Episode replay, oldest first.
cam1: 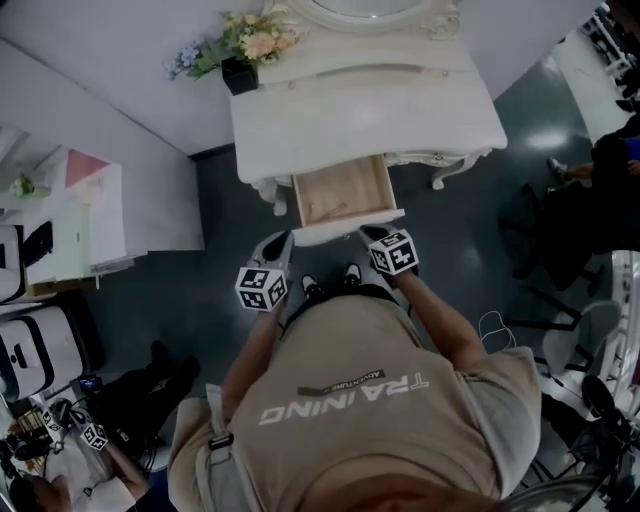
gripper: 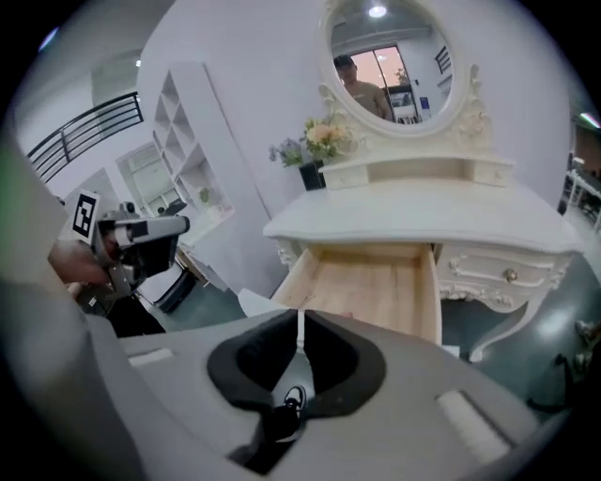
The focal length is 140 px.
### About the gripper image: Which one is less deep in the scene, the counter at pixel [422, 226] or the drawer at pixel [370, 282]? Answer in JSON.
{"value": "counter"}

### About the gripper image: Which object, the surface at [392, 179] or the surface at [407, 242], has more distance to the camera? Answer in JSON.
{"value": "surface at [392, 179]"}

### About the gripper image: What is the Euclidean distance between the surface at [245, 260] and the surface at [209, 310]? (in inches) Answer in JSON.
{"value_in": 35.2}

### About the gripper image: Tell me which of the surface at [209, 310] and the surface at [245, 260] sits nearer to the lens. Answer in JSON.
{"value": "surface at [245, 260]"}

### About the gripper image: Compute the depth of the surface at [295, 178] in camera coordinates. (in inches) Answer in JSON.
{"value_in": 31.2}

